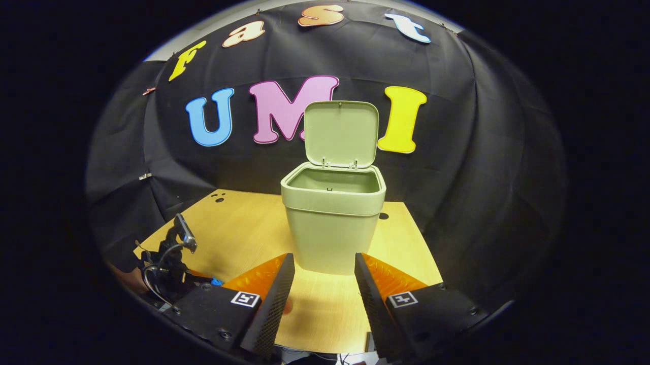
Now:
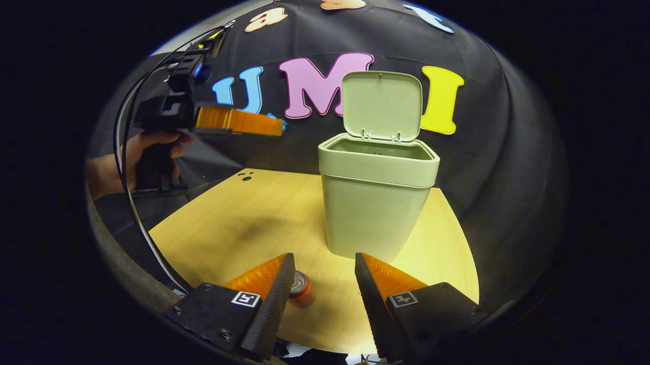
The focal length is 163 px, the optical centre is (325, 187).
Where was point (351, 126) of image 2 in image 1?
[313, 156]
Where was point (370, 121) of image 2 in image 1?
[330, 150]
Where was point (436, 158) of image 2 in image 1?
[384, 188]
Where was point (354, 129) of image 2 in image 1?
[315, 157]
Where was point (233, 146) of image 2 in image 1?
[205, 167]
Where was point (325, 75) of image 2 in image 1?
[291, 100]
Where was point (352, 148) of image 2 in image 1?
[315, 176]
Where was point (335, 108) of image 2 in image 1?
[300, 133]
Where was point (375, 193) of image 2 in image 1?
[331, 221]
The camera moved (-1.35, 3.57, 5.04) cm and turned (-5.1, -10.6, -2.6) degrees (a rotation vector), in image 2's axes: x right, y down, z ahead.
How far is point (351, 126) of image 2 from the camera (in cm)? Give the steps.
Same point in image 1: (313, 156)
Lens distortion: too large to triangulate
Depth ≈ 39.1 cm
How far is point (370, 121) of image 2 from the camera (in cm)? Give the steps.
Same point in image 1: (330, 150)
Lens distortion: too large to triangulate
Depth ≈ 36.4 cm
